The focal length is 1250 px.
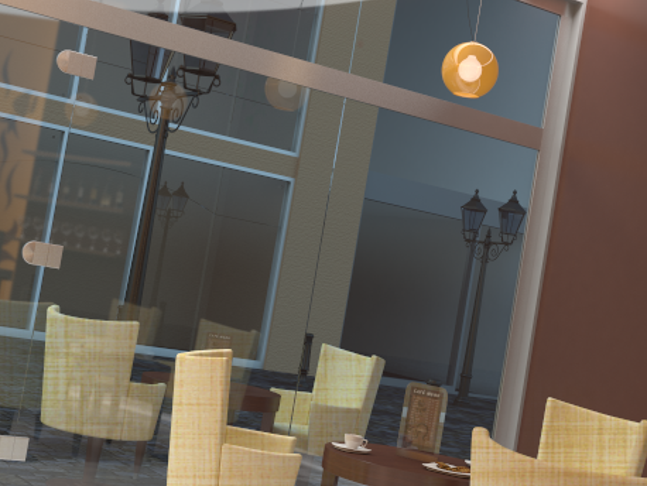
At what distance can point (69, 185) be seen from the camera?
6.46 m

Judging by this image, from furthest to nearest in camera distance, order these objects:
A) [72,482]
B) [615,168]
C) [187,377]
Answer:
[615,168]
[72,482]
[187,377]

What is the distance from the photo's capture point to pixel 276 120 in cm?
711

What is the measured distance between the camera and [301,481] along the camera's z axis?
24.0 feet

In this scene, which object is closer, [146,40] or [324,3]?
[146,40]

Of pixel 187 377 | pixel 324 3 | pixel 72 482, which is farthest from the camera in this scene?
pixel 324 3

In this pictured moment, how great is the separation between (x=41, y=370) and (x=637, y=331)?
3440 mm

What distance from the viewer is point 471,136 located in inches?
310

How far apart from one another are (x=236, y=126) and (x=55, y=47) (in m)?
1.13

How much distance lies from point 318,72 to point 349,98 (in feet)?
0.85

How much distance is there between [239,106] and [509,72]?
198 centimetres

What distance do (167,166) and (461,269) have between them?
2.13 metres

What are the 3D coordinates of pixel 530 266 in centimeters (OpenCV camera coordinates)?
(134, 15, 819)

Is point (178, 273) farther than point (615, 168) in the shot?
No

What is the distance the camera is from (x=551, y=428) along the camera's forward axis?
6.26 m

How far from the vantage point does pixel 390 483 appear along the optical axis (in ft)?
16.9

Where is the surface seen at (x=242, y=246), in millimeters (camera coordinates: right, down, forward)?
(-457, 19, 7028)

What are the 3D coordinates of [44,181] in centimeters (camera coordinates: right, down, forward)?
(-143, -32, 638)

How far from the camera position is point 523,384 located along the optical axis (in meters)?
8.10

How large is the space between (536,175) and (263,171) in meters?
2.04

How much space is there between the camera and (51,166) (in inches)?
252

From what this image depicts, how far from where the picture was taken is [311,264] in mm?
7284
